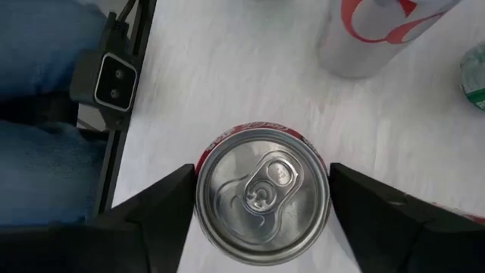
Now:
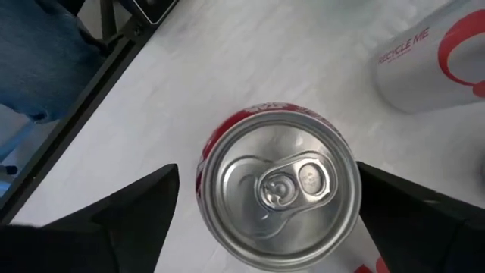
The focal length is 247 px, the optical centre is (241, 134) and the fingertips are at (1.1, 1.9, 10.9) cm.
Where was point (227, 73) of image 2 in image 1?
[202, 116]
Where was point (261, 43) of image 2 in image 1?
[218, 77]
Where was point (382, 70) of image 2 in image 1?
[323, 53]
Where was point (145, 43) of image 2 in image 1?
[128, 126]
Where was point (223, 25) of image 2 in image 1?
[181, 81]
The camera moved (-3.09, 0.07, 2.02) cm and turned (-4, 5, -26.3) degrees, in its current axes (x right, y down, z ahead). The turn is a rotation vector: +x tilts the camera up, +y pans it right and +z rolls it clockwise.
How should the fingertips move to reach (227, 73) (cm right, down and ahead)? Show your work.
Match in image 1: (202, 116)
Lens distortion: small
Without the rotation = (202, 116) rotated by (4, -5, 26.3) degrees = (196, 78)
Parallax in x = 196 − 227 = -31 px
Pixels from centre = 196 − 241 = -45 px
Depth = (focal length × move right − pixels from centre × move ahead) / parallax = (247 × (-3.09) − (-45) × 2.02) / (-31) = (-763.23 − (-90.9)) / (-31) = -672.33 / (-31) = 21.7 cm
Right of the camera = (x − centre x) × depth / focal length = (227 − 241) × 21.7 / 247 = -1.2 cm
Down from the camera = (y − centre y) × depth / focal length = (73 − 134) × 21.7 / 247 = -5.4 cm
From the fingertips = (right, down, depth) − fingertips = (-1.2, -5.4, 21.7) − (1.1, 1.9, 10.9) = (-2.3, -7.3, 10.8) cm
Would closing now pinch that exact spot? no
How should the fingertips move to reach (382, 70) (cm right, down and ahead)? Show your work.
Match in image 1: (323, 53)
Lens distortion: small
Without the rotation = (323, 53) rotated by (4, -5, 26.3) degrees = (332, 77)
Parallax in x = 332 − 382 = -50 px
Pixels from centre = 332 − 241 = 91 px
Depth = (focal length × move right − pixels from centre × move ahead) / parallax = (247 × (-3.09) − 91 × 2.02) / (-50) = (-763.23 − 183.82) / (-50) = -947.05 / (-50) = 18.9 cm
Right of the camera ≈ 10.9 cm
Down from the camera ≈ -5.0 cm
From the fingertips = (right, down, depth) − fingertips = (10.9, -5.0, 18.9) − (1.1, 1.9, 10.9) = (9.8, -6.9, 8.0) cm
Would closing now pinch that exact spot? no
